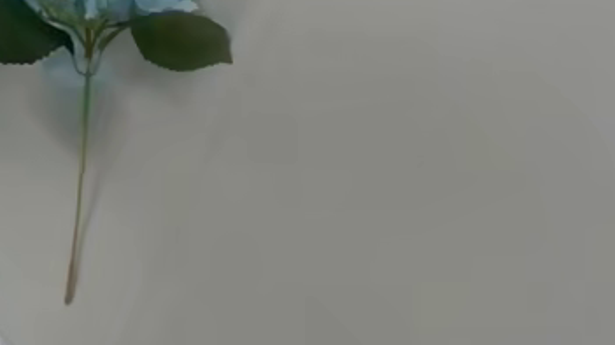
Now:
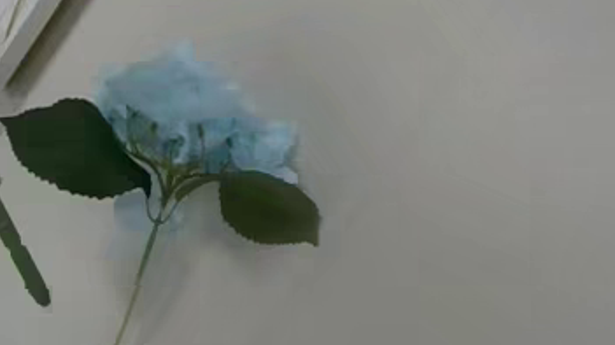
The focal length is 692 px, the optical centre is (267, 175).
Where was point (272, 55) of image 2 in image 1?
out of view
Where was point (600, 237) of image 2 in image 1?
[453, 15]
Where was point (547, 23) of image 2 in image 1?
out of view
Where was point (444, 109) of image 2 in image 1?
out of view
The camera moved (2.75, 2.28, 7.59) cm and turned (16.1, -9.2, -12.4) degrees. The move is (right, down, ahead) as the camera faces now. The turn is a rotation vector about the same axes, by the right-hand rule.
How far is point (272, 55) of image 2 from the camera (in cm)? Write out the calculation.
Match in image 1: out of view, so can't triangulate
Depth by eye ≈ 50.5 cm
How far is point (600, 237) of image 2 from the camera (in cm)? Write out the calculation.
Match in image 1: (453, 15)
Lens distortion: small
Corrected for the turn = (453, 15) rotated by (-16.1, 9.2, 12.4) degrees = (585, 265)
Disparity in y = 265 - 237 = 28 px
Pixels from centre = 265 - 175 = 90 px
Depth = (focal length * move down - pixels from centre * move ahead) / disparity = (692 * 2.28 - 90 * 7.59) / 28 = (1577.76 - 683.1) / 28 = 894.66 / 28 = 32.0 cm
